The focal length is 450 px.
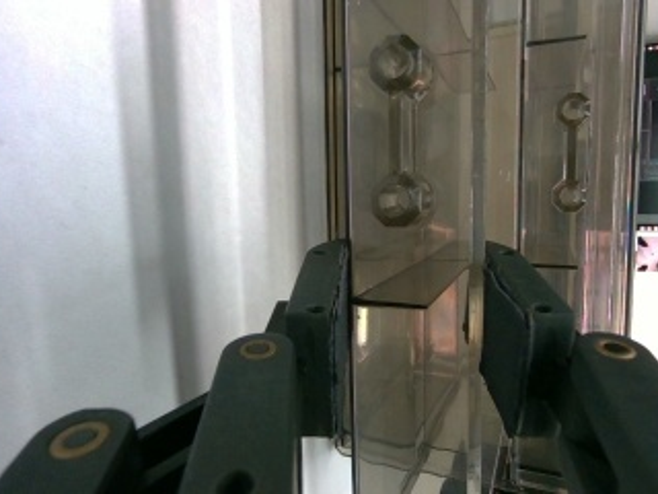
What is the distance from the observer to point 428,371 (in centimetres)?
9.3

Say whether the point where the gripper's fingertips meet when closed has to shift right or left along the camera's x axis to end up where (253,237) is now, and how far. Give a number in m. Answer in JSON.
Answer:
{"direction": "left", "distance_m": 0.041}

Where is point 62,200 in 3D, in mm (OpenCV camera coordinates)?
(-48, -8, 86)

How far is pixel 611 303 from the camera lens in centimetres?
12.8

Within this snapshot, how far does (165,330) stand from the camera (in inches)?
4.21

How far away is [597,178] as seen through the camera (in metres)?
0.130

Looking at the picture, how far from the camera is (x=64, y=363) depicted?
87 mm

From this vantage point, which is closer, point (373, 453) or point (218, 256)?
point (373, 453)

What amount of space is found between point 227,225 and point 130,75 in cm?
4.3

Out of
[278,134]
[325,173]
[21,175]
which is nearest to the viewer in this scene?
[21,175]

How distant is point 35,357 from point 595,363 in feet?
0.301

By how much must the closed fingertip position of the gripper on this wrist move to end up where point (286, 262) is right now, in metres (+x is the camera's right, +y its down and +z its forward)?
(-0.033, -0.001, 0.039)

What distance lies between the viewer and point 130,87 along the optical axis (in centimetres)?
9.7

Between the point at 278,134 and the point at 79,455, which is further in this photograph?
the point at 278,134

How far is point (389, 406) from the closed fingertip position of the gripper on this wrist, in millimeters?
33

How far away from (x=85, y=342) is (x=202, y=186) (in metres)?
0.045

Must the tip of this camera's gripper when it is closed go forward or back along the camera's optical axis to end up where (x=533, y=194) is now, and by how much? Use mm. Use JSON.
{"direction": "forward", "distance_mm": 27}

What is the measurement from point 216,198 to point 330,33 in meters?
0.084

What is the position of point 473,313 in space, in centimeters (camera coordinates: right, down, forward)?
(3.0, 1.4, 8.9)

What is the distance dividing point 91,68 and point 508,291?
0.089 metres

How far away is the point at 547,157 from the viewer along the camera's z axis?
5.17 inches

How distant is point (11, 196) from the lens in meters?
0.078

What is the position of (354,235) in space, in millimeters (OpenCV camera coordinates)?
(6, -2, 94)

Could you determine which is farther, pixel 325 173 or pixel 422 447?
pixel 325 173

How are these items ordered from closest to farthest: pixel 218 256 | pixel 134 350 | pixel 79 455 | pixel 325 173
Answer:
pixel 79 455
pixel 134 350
pixel 218 256
pixel 325 173

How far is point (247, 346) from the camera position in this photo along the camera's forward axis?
70mm
